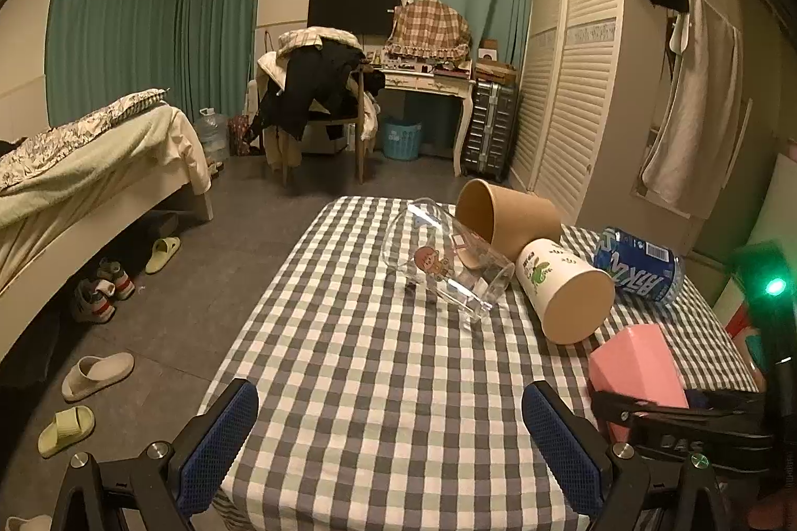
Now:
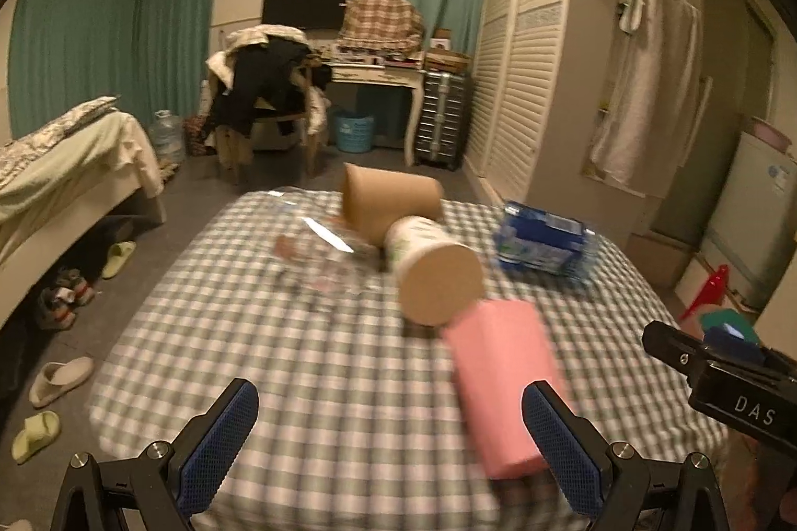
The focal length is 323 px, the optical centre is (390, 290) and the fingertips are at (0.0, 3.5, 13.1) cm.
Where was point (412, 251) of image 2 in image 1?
[555, 274]
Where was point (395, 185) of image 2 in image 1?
[525, 206]
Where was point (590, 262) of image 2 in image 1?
[672, 288]
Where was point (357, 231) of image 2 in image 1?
[495, 249]
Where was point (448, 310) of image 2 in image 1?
[583, 332]
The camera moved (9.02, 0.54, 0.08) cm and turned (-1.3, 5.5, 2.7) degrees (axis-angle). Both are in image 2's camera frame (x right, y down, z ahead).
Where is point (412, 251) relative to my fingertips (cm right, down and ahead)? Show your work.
In image 1: (555, 274)
Lens distortion: too large to triangulate
Depth by eye: about 22.6 cm
Right of the camera = (x - centre x) * depth / focal length = (412 - 390) * 22.6 / 323 = 1.5 cm
Down from the camera = (y - centre y) * depth / focal length = (251 - 290) * 22.6 / 323 = -2.7 cm
From the fingertips = (right, down, depth) - fingertips = (1.5, -2.7, 22.6) - (0.0, 3.5, 13.1) = (1.5, -6.2, 9.5) cm
Would closing now pinch that exact spot? no
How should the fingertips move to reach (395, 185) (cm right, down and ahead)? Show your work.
In image 1: (525, 206)
Lens distortion: too large to triangulate
Depth by eye: about 28.5 cm
Right of the camera: about 0.4 cm
Down from the camera: about -9.6 cm
From the fingertips = (right, down, depth) - fingertips = (0.4, -9.6, 28.5) - (0.0, 3.5, 13.1) = (0.4, -13.1, 15.4) cm
Would closing now pinch that exact spot? no
